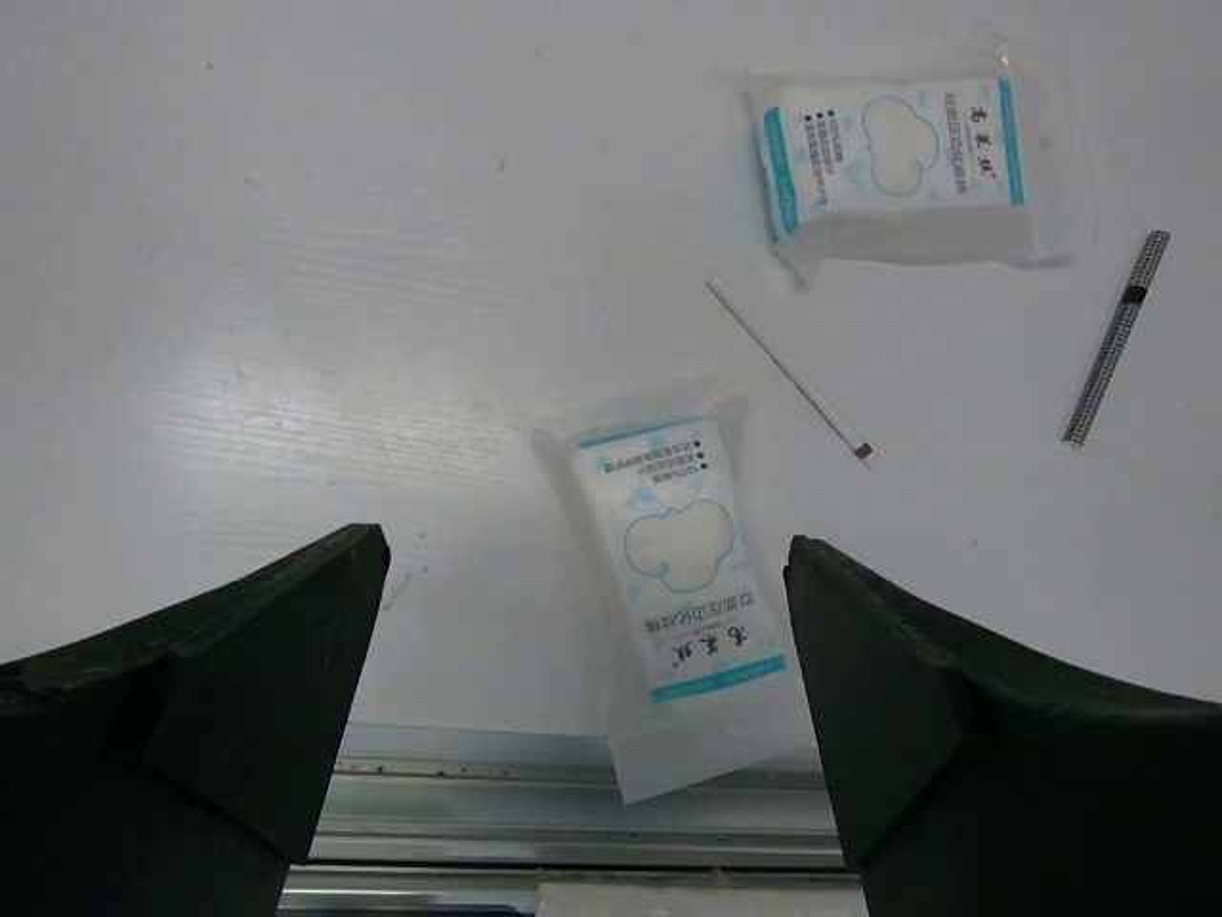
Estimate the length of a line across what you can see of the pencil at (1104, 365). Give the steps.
Physical span ≈ 12.9 cm
Edge pixels: (1072, 443), (1160, 231)
Span in pixels = √((1160 − 1072)² + (443 − 231)²) = 230 px
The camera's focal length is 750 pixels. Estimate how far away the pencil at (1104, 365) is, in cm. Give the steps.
Depth = focal length × physical span / span in pixels = 750 × 12.9 / 230 = 42.1 cm
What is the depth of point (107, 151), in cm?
33.5
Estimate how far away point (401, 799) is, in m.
0.356
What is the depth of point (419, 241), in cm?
35.3
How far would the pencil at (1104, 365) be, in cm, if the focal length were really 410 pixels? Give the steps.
Depth = focal length × physical span / span in pixels = 410 × 12.9 / 230 = 23.0 cm
